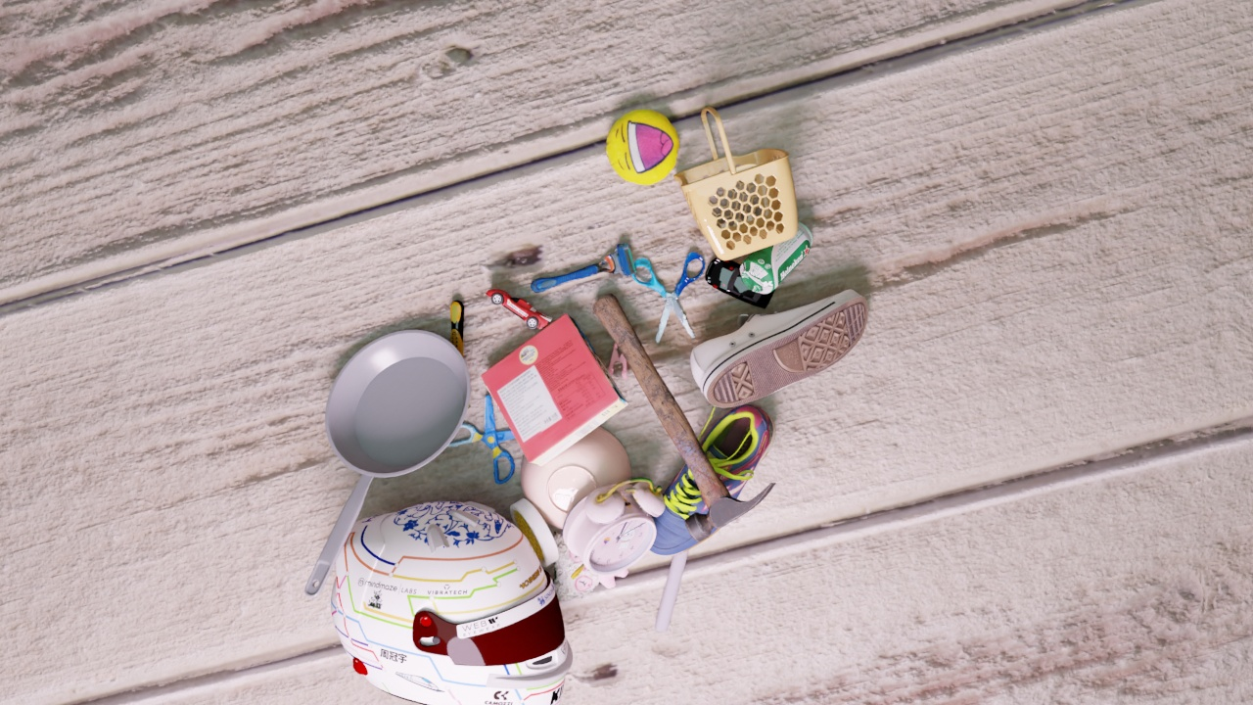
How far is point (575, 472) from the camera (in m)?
1.15
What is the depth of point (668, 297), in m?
1.17
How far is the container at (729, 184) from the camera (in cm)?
106.9
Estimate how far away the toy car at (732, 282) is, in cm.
115.9
